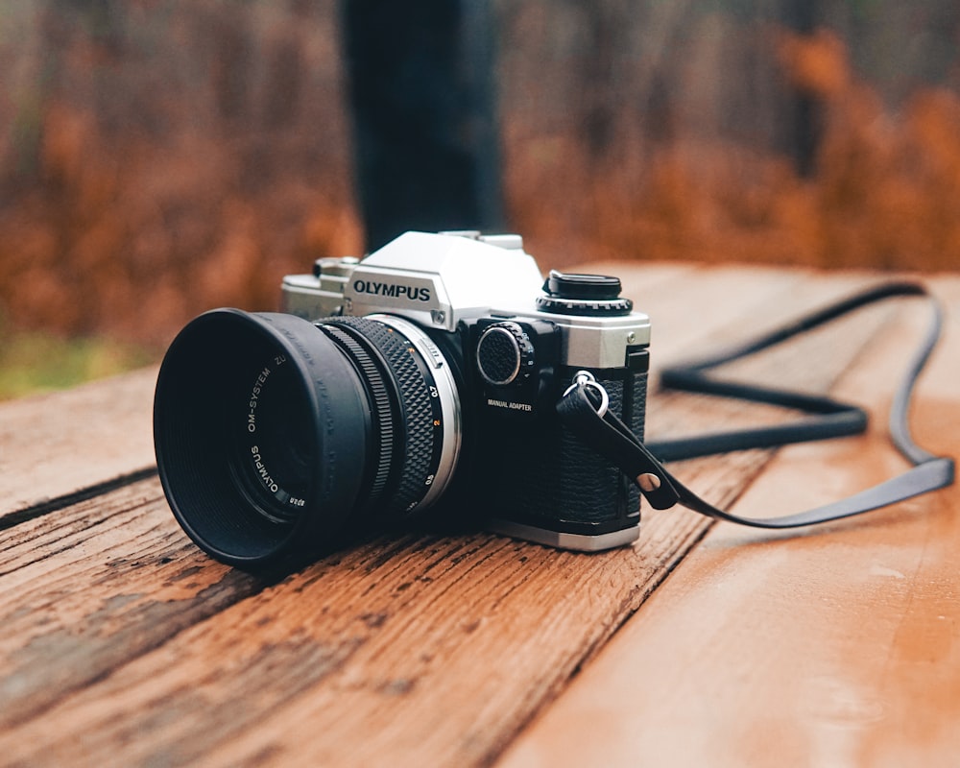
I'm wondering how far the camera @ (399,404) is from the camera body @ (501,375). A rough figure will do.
It's about 3 centimetres.
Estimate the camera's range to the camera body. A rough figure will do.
Maybe 45 centimetres.
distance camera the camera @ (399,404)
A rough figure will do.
The camera is 43 centimetres from the camera @ (399,404).
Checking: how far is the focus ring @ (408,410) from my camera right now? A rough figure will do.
The focus ring @ (408,410) sits about 43 centimetres away.
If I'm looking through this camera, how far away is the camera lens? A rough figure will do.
Estimated at 45 centimetres.
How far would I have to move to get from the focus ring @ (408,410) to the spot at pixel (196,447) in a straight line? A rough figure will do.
Roughly 7 centimetres.
